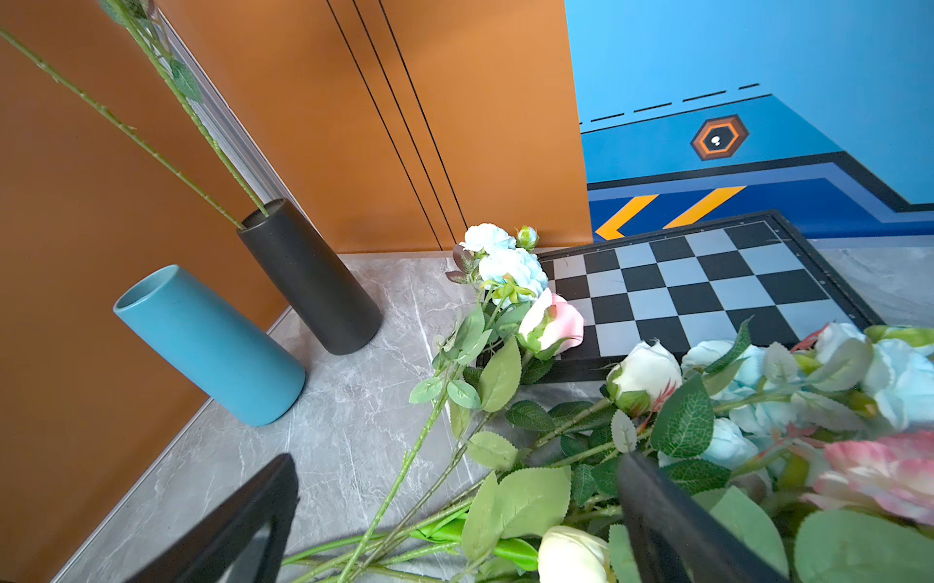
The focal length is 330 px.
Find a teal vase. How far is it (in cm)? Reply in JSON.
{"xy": [170, 308], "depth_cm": 34.4}
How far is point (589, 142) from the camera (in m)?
0.399
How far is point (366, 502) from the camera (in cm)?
32.8
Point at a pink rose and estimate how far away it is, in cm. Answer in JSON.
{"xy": [552, 322], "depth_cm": 29.4}
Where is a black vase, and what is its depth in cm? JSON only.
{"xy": [332, 304], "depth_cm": 43.8}
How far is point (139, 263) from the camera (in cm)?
52.7
